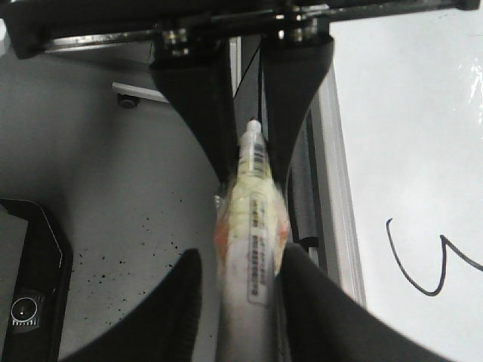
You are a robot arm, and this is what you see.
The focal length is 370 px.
**Question:** Mirror this picture across its horizontal midline: is the short thin dark stroke located at 445,243 now left or right of centre?
**Answer:** right

**Question:** Pulling the short thin dark stroke located at 445,243 toward the side edge of the photo it's closest to: left or right?
**Answer:** right

